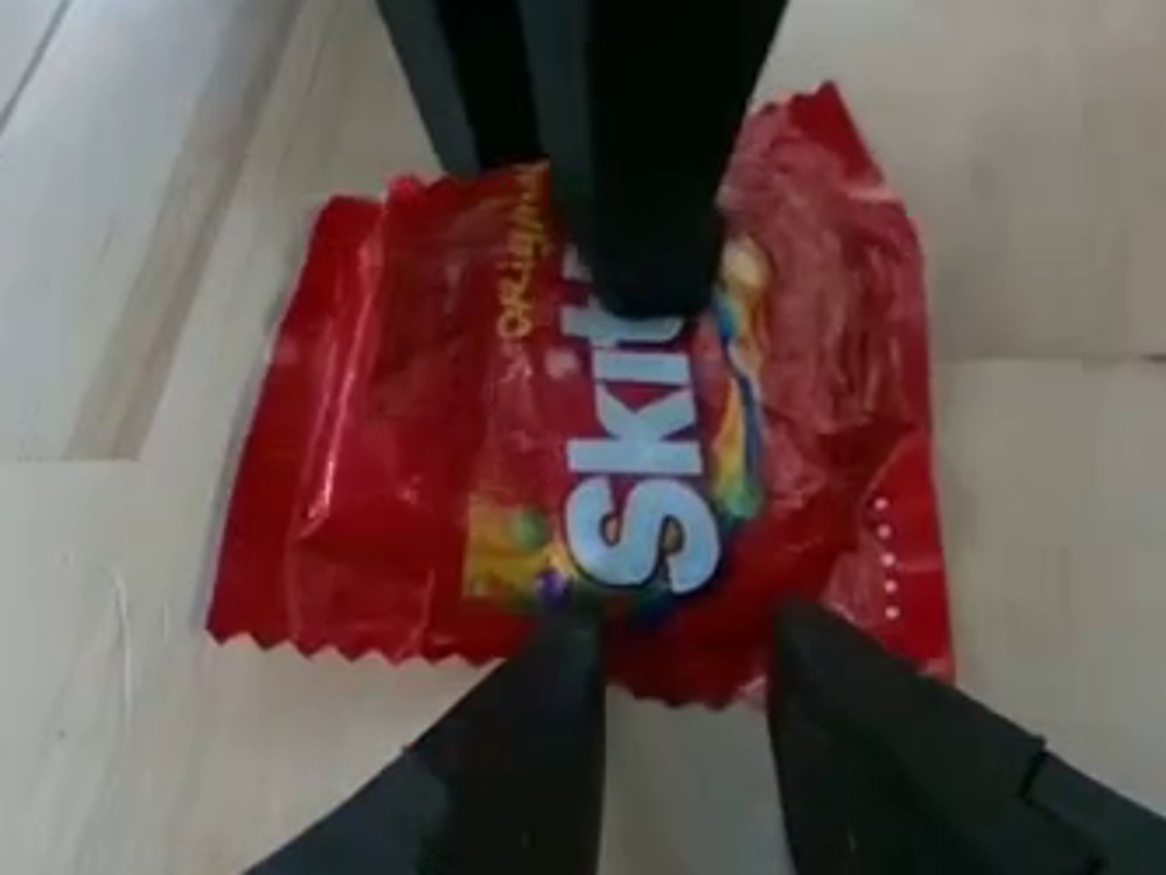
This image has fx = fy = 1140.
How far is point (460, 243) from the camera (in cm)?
11.1
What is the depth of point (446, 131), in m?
0.12
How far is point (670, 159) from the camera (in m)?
0.10
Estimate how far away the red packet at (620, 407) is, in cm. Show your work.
Actual size ~ 6.3 cm
Endpoints: (249, 435), (927, 384)
Size in the image = sqrt((927 - 249)**2 + (435 - 384)**2) = 680 px
Distance from the camera = focal length * actual size / size in the image = 1140 * 6.3 / 680 = 10.6 cm
